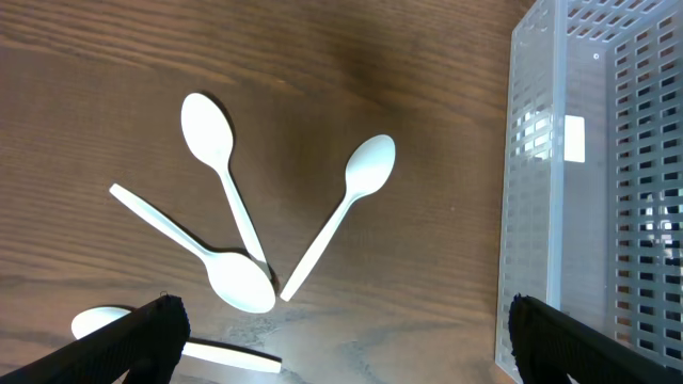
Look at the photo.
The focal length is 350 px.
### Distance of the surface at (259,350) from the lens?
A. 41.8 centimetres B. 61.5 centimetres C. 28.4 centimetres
C

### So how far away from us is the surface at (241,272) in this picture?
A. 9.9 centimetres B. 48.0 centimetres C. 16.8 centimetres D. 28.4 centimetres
D

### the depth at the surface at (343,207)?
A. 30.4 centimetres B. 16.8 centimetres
A

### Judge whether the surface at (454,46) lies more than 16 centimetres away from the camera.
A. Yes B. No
A

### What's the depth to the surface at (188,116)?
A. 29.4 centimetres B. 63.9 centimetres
A

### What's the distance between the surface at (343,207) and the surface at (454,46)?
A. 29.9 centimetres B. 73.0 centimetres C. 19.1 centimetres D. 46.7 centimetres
C

